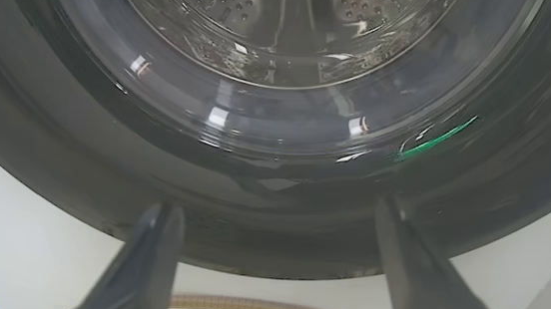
1. is the camera less than 20 cm away from the spot at pixel [540, 116]
Format: JSON
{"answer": false}
2. For this image, determine the depth of the spot at pixel [75, 227]. Use centimeters. No need to be exact. Format: JSON
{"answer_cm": 40}
3. The spot at pixel [193, 67] closer than 80 cm to the lens? Format: JSON
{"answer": true}
4. What's the depth of the spot at pixel [484, 175] in this frame? Use centimeters. No need to be exact. Format: JSON
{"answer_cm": 32}
5. What depth would a depth sensor at the camera report for the spot at pixel [23, 78]? Use centimeters. No need to be exact. Format: JSON
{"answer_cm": 30}
6. Report the depth value at the spot at pixel [188, 77]. Use centimeters. No need to be exact. Format: JSON
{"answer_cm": 35}
